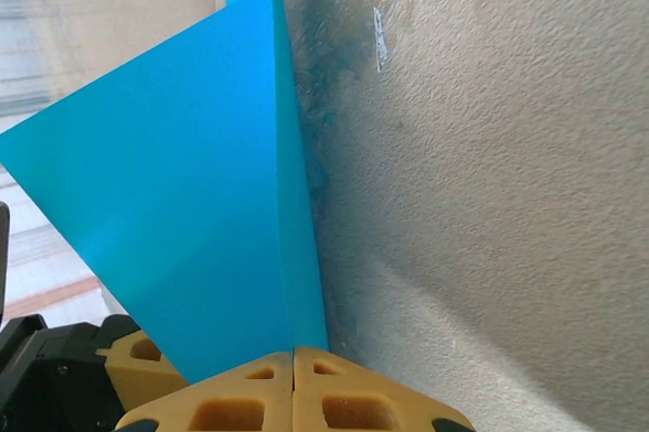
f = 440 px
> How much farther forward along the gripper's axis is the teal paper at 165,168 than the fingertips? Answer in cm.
1.1
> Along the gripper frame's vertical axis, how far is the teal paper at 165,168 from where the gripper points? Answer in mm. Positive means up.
42
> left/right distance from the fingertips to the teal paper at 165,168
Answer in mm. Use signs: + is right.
-26
